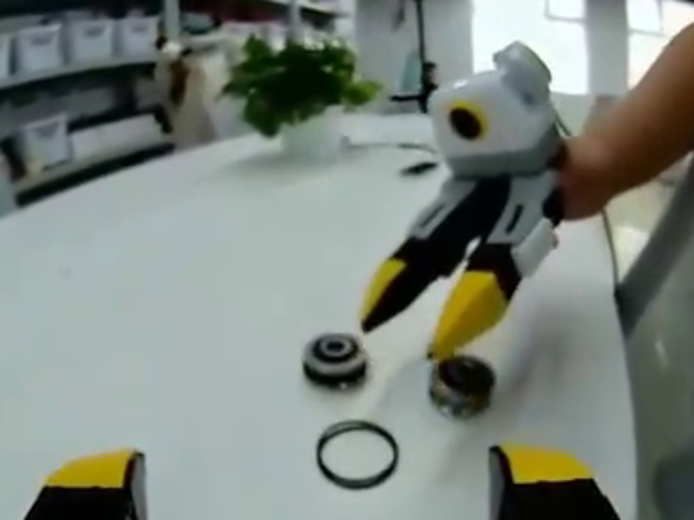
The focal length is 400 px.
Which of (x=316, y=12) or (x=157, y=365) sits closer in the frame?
(x=157, y=365)

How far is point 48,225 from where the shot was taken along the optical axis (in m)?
0.62

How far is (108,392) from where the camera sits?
24.1 cm

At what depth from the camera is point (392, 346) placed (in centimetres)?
28.9

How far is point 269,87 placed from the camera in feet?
2.65

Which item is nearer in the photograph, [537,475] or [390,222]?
[537,475]

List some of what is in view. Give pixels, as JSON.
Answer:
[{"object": "ring", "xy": [358, 456]}]

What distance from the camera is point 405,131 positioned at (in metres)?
1.28

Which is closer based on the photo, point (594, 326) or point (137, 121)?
point (594, 326)

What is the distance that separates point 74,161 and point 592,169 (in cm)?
245.2

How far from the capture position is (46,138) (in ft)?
5.62

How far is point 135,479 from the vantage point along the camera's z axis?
8.3 centimetres

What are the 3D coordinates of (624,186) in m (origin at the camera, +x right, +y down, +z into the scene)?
(0.219, -0.058, 0.257)

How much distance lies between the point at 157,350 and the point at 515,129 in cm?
30.0

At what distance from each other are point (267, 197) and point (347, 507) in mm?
548

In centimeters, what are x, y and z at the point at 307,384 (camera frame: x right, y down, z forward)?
(-2.5, 8.2, 25.5)

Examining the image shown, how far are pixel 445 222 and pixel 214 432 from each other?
0.20 m

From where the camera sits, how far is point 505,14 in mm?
3956
